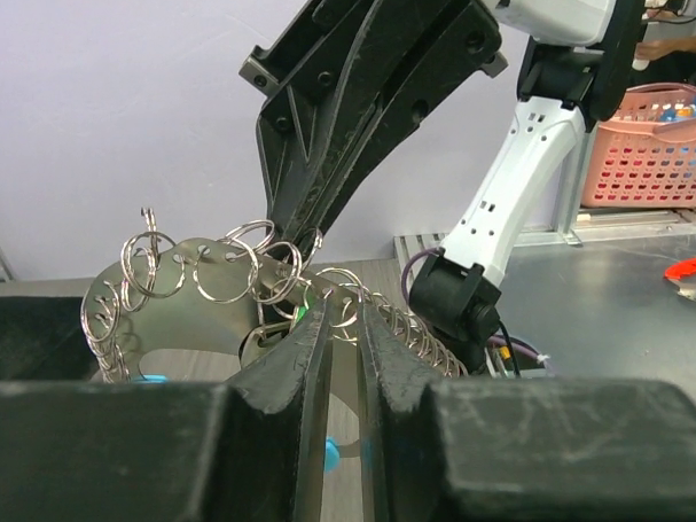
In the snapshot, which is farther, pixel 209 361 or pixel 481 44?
pixel 209 361

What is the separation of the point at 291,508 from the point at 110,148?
2.528ft

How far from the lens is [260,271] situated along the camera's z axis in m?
0.16

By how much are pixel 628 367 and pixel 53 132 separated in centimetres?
87.3

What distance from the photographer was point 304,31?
0.20 m

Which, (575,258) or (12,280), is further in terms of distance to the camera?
(12,280)

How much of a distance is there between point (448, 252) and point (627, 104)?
0.59 m

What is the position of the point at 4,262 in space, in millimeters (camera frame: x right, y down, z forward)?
(-629, 2, 813)

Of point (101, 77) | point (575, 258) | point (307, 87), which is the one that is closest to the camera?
point (307, 87)

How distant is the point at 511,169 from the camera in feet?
1.50

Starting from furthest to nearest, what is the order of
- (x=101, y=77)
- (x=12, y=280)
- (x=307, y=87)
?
(x=12, y=280)
(x=101, y=77)
(x=307, y=87)

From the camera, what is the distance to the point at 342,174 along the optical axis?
0.562 ft

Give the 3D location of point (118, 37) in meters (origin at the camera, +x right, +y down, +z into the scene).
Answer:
(-0.324, -0.316, 0.626)

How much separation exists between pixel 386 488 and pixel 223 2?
689 mm

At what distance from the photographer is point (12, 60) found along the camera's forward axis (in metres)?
0.64

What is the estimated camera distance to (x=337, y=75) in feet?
0.62

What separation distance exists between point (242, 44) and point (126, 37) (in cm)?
16.3

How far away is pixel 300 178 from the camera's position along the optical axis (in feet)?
0.57

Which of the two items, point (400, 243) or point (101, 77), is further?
point (400, 243)

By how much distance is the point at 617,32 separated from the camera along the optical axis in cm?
41.1

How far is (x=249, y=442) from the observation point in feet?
0.15

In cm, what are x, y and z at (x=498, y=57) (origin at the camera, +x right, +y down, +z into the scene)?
(6.5, -8.8, 19.2)

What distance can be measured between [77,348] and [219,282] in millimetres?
361
